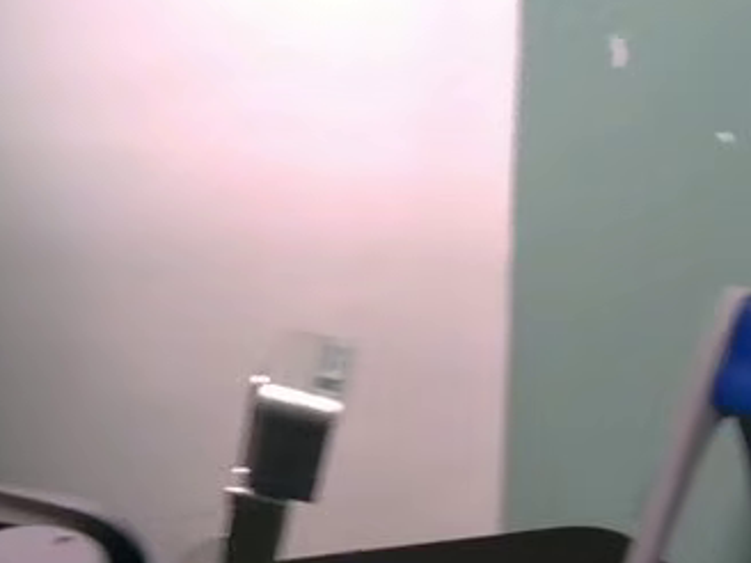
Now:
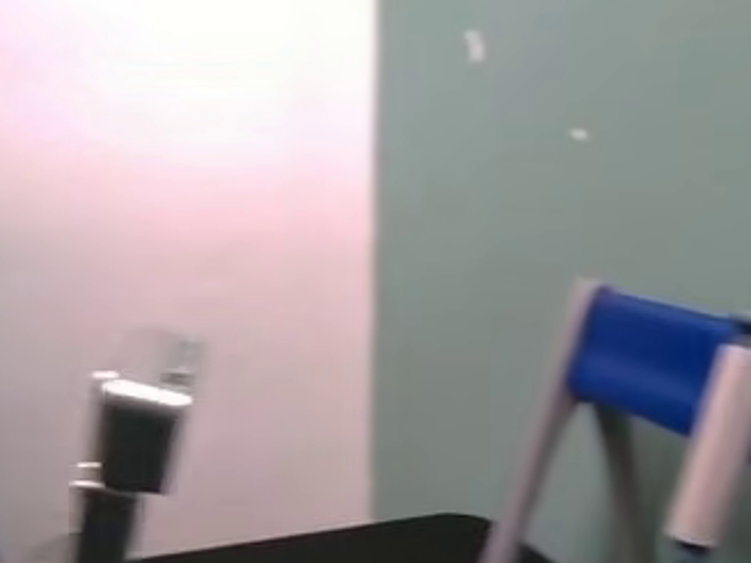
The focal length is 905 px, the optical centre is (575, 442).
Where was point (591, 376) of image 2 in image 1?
[739, 388]
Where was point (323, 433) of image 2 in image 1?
[457, 442]
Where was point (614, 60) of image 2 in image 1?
out of view
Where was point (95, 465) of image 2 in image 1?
[246, 471]
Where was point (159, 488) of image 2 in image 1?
[308, 496]
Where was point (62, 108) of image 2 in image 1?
[222, 125]
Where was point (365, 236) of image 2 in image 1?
[503, 246]
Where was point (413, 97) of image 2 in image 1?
[554, 105]
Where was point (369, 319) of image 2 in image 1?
[505, 328]
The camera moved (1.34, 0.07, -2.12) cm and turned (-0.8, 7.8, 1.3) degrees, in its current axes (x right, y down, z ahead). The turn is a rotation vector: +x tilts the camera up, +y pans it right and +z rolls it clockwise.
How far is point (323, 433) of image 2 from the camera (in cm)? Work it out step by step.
In image 1: (457, 442)
Lens distortion: small
With the camera's turn undone = (457, 442) rotated by (0.8, -7.8, -1.3) degrees = (329, 433)
Disparity in x = 329 - 323 = 6 px, too small to triangulate
Estimated depth ≈ 109.7 cm
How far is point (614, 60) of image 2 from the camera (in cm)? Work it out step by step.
In image 1: out of view, so can't triangulate
Estimated depth ≈ 68.1 cm
